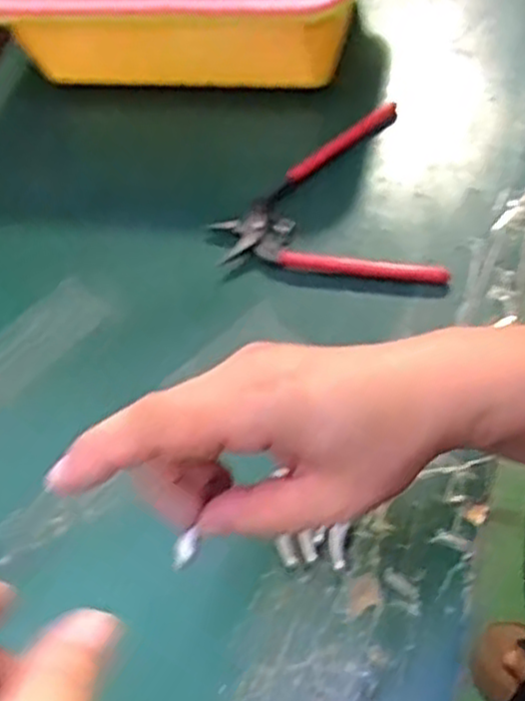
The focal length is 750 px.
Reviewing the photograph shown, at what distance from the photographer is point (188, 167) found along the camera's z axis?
0.518 m

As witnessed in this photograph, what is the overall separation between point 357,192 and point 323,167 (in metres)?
0.030

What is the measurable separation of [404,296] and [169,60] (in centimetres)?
24.3

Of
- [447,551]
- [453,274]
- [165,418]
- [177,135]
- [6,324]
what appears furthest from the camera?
[177,135]

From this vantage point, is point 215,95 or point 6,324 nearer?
point 6,324

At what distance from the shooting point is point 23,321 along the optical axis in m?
0.474

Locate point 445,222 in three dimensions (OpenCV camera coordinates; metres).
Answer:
(0.111, -0.077, 0.459)

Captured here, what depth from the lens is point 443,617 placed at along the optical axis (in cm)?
32.0

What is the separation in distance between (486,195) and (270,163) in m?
0.148

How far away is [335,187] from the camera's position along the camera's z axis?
503mm

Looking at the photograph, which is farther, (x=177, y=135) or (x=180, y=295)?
(x=177, y=135)

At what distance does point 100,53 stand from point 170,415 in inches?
15.48

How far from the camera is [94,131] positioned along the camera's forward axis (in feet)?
1.785

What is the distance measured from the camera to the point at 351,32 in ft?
1.733

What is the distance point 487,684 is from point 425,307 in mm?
590

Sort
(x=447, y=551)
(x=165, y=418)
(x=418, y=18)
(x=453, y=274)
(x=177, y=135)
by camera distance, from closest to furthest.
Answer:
(x=165, y=418) → (x=447, y=551) → (x=453, y=274) → (x=177, y=135) → (x=418, y=18)

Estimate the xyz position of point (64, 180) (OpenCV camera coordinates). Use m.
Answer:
(-0.126, -0.108, 0.528)

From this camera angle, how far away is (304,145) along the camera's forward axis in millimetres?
550

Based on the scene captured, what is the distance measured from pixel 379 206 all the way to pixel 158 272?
0.144 meters

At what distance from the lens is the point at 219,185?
1.667 feet

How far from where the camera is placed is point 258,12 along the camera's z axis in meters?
0.494

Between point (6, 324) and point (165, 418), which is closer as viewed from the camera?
point (165, 418)

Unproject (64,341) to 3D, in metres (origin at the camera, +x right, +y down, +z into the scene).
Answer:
(-0.114, -0.004, 0.461)
